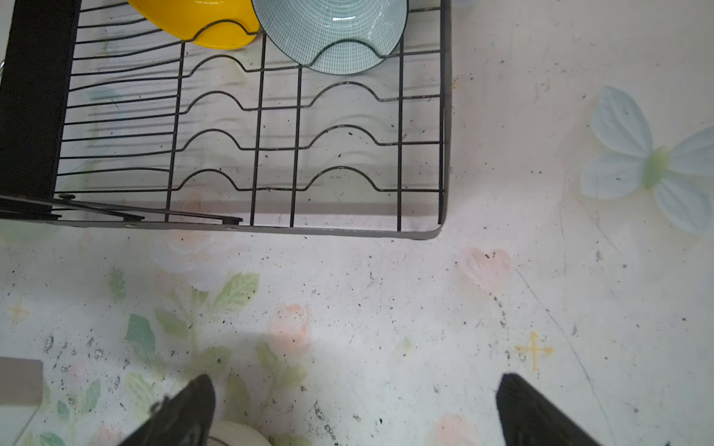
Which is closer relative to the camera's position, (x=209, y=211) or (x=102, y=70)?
(x=209, y=211)

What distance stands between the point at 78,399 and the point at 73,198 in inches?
7.97

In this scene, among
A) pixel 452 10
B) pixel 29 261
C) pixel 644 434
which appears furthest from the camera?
pixel 29 261

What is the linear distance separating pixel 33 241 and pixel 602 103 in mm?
588

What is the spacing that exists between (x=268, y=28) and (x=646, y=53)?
293 mm

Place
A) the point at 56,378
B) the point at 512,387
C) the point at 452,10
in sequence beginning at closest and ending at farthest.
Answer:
1. the point at 512,387
2. the point at 452,10
3. the point at 56,378

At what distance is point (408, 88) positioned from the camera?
0.841 feet

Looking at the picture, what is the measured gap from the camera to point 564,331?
21.4 cm

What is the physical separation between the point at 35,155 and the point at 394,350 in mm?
397

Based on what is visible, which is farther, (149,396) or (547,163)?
(149,396)

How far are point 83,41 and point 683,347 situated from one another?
2.089ft

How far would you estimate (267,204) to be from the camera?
0.895 ft

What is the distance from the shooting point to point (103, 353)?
298 mm

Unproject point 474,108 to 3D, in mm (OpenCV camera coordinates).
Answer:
(100, -90, 245)

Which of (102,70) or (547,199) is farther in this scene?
(102,70)

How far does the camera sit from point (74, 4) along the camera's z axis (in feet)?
1.075

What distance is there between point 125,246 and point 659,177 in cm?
48.0

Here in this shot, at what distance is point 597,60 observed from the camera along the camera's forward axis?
9.03 inches

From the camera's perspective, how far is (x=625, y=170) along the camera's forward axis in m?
0.217

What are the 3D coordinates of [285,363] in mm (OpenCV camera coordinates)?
(-63, 117, 256)

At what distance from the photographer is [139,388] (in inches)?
11.23

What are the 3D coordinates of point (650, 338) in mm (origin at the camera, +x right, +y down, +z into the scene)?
(207, 76, 202)

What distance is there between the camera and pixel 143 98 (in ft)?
1.045
